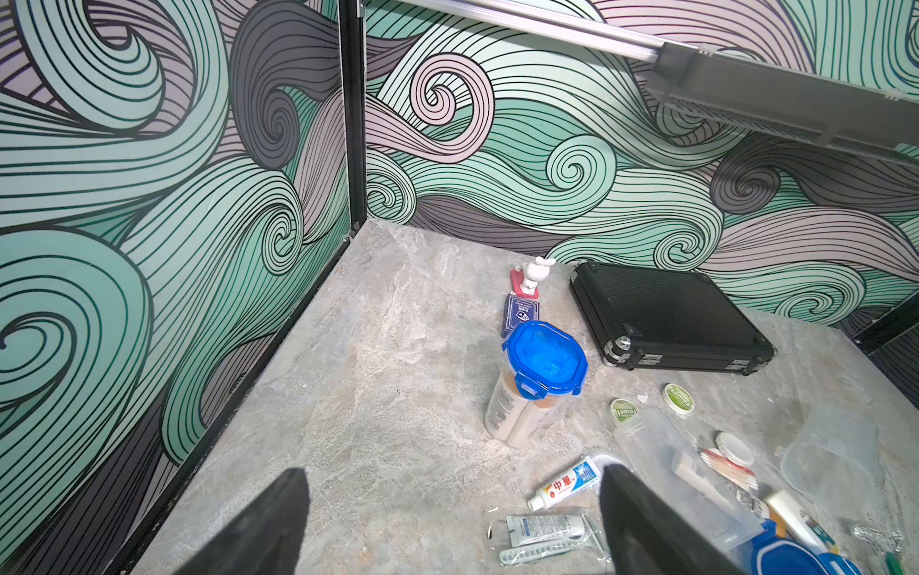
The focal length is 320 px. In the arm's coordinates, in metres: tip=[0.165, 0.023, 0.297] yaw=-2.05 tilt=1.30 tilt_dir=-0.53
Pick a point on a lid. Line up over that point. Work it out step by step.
Lid: pixel (547, 358)
Spot straight below the gripper: below the picture
Offset right in the picture ≈ 0.128 m
Offset up in the picture ≈ 0.170 m
Picture right, in the arm's axes = (cos(yaw), sin(yaw)) = (cos(-2.05), sin(-2.05)) = (-0.461, -0.887)
Picture up, in the arm's axes = (-sin(yaw), cos(yaw)) = (0.887, -0.461)
Move = offset right · picture right + offset up · picture up = 0.128 · (-0.461, -0.887) + 0.170 · (0.887, -0.461) = (0.092, -0.192) m
Goal = tip + move = (0.165, 0.023) + (0.092, -0.192) = (0.257, -0.169) m
Length of the move = √(0.092² + (-0.192)²) = 0.213 m
Lined up before the move (within 0.02 m)? 0.213 ≥ 0.02, so no
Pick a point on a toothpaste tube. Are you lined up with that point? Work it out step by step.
Toothpaste tube: pixel (582, 476)
Spot straight below the gripper: below the picture
Offset right in the picture ≈ 0.209 m
Offset up in the picture ≈ 0.111 m
Picture right, in the arm's axes = (cos(yaw), sin(yaw)) = (cos(-2.05), sin(-2.05)) = (-0.461, -0.887)
Picture up, in the arm's axes = (-sin(yaw), cos(yaw)) = (0.887, -0.461)
Move = offset right · picture right + offset up · picture up = 0.209 · (-0.461, -0.887) + 0.111 · (0.887, -0.461) = (0.002, -0.237) m
Goal = tip + move = (0.165, 0.023) + (0.002, -0.237) = (0.167, -0.214) m
Length of the move = √(0.002² + (-0.237)²) = 0.237 m
Lined up (within 0.02 m)? 0.237 ≥ 0.02, so no
